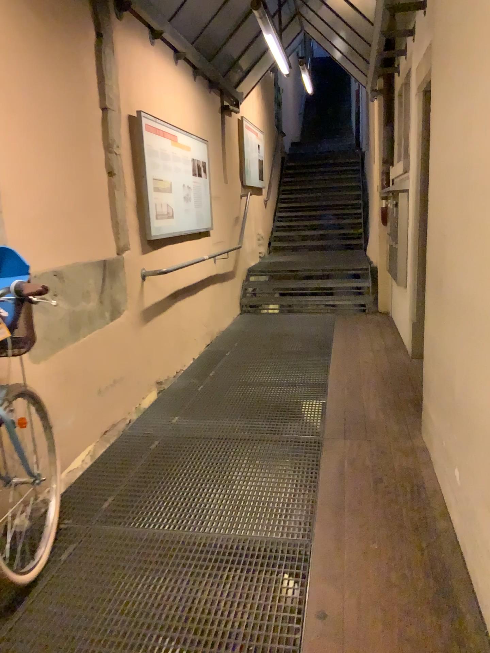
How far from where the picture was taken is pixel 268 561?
79.9 inches

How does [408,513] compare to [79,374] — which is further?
[79,374]

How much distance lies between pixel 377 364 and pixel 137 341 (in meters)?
1.93

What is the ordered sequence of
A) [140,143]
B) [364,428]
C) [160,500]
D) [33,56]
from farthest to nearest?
[140,143]
[364,428]
[33,56]
[160,500]

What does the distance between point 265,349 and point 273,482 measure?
243cm

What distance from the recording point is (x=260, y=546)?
212 cm

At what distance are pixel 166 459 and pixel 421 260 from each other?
9.24 feet

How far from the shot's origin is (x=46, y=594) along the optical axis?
1.89m

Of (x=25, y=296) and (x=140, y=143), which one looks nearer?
(x=25, y=296)

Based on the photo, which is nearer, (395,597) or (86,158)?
(395,597)

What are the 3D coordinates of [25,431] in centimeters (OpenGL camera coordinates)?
(-81, -41, -201)

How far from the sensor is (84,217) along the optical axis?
321cm

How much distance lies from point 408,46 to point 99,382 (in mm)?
3197

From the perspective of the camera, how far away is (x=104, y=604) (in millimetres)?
1832

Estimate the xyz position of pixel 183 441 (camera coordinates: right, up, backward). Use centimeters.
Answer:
(-35, -71, -313)

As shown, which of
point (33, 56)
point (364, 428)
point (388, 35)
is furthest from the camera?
point (388, 35)

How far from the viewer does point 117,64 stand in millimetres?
3584

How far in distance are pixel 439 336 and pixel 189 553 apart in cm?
136

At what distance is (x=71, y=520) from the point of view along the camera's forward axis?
7.62 feet

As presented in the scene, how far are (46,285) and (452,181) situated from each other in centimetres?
175

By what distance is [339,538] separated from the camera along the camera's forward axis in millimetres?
2131

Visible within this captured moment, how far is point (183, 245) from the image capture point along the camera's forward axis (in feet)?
15.7

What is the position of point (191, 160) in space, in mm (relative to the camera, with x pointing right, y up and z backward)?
(-483, 1460, -4984)
